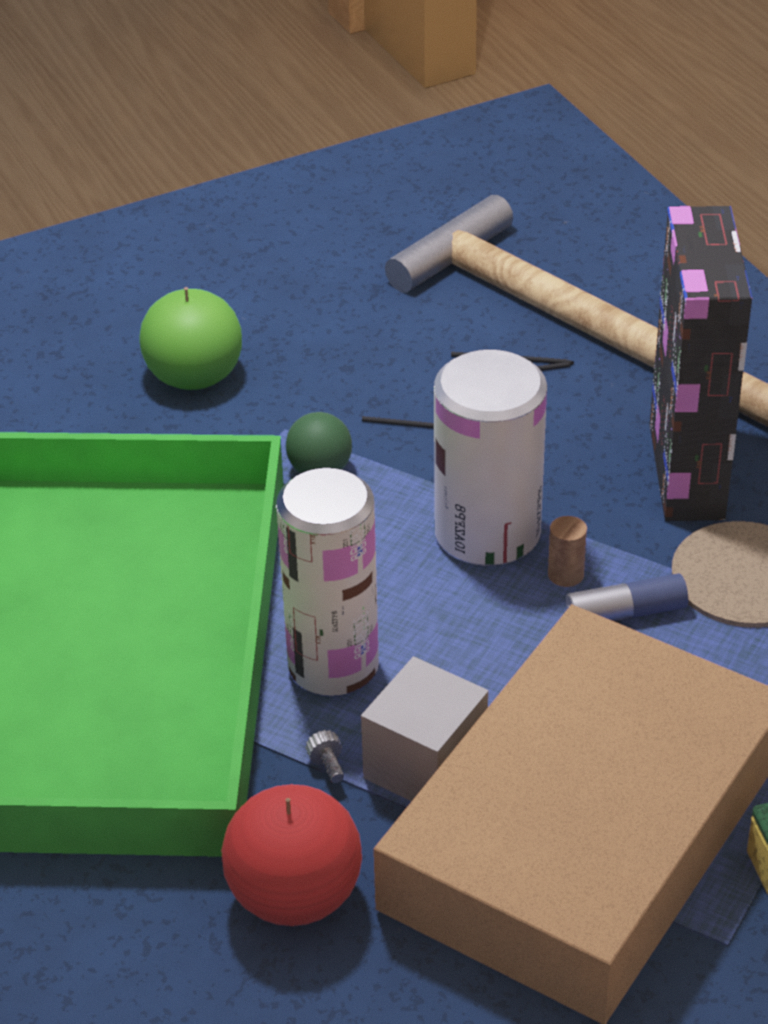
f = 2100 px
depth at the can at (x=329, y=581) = 1.14 metres
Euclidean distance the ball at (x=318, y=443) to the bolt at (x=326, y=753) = 0.24 metres
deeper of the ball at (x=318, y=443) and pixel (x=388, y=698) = the ball at (x=318, y=443)
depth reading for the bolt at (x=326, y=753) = 1.16 metres
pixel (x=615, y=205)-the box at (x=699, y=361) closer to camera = the box at (x=699, y=361)
